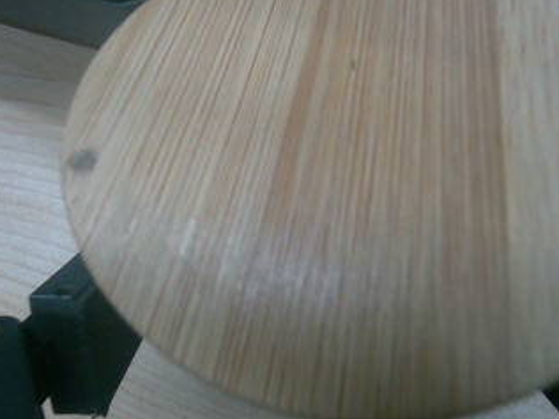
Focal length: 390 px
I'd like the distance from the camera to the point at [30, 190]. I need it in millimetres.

The point at [30, 190] sits about 129 millimetres away.

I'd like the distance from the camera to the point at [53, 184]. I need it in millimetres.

The point at [53, 184] sits about 130 millimetres away.

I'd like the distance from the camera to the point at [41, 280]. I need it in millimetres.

The point at [41, 280] sits about 115 millimetres away.

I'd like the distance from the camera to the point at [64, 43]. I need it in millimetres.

The point at [64, 43] sits about 161 millimetres away.

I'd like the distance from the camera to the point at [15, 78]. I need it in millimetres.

The point at [15, 78] sits about 153 millimetres away.

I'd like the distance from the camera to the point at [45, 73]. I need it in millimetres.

The point at [45, 73] sits about 153 millimetres away.

